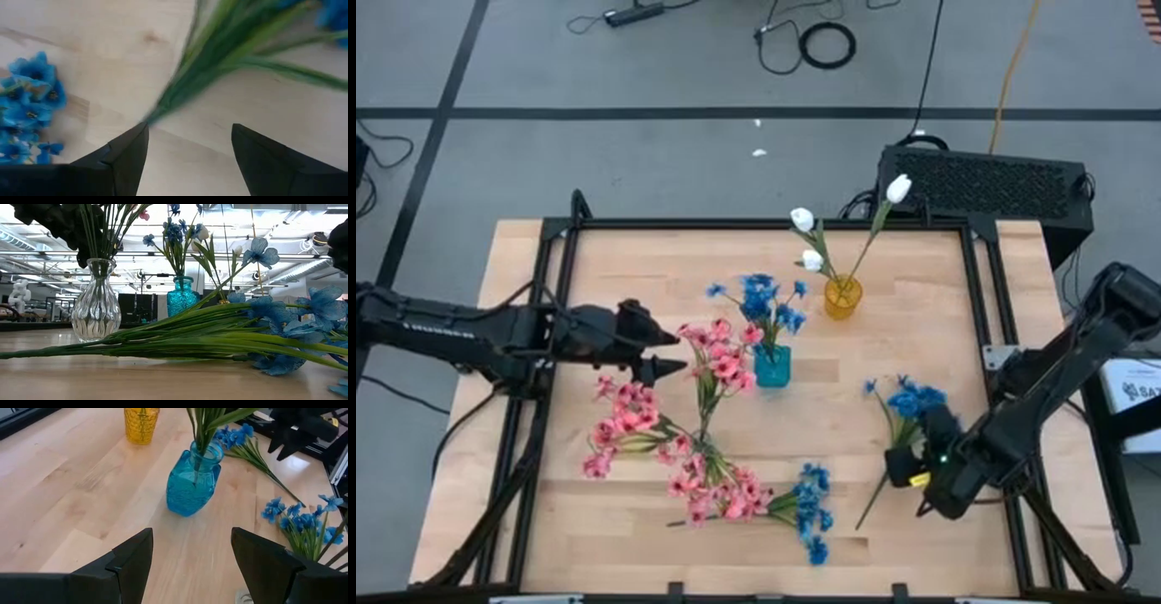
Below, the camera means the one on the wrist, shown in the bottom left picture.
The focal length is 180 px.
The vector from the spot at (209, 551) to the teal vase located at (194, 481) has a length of 12.3 cm.
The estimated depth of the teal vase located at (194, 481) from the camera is 25.3 cm.
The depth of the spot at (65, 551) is 24.1 cm.
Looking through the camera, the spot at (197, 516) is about 33.1 cm away.
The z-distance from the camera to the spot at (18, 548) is 22.8 cm.
